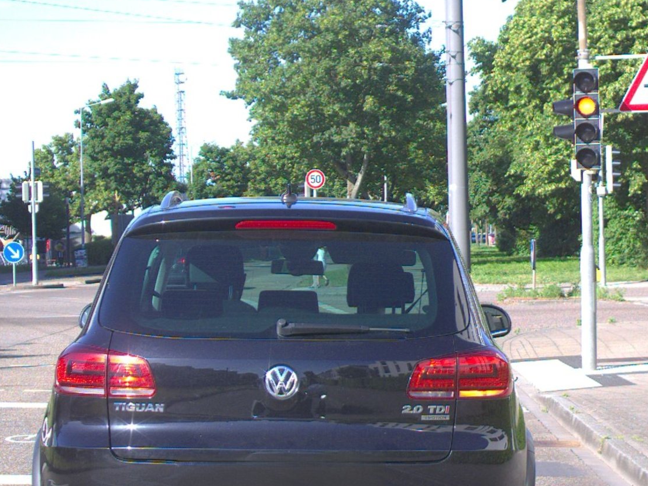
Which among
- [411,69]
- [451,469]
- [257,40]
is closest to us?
[451,469]

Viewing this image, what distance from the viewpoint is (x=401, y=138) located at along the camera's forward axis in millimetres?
72101

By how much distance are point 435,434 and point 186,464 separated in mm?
856

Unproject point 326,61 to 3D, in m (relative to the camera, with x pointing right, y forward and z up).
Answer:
(0.11, 68.33, 6.13)

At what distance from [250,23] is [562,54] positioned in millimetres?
22637

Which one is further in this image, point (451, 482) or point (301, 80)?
point (301, 80)

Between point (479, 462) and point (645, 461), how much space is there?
20.1ft

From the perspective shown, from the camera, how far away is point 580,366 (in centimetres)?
2282

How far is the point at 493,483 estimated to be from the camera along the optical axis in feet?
22.4

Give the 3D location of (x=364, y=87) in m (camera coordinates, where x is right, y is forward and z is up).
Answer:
(1.41, 69.48, 5.34)

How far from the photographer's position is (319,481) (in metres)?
6.87

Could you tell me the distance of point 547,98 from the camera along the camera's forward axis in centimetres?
5282

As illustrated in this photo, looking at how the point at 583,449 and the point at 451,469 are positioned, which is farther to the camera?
the point at 583,449

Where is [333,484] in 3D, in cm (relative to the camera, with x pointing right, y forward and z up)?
(3, 685, -82)

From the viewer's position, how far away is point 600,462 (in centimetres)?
1403

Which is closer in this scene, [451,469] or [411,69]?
[451,469]

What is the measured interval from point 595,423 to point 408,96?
189ft

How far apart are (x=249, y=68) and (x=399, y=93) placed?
6252 millimetres

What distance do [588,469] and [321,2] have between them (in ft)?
189

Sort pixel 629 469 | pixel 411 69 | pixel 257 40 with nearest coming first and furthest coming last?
pixel 629 469, pixel 411 69, pixel 257 40

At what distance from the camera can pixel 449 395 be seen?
6.80 meters

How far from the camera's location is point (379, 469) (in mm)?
6744

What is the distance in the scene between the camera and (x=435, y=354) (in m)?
6.91
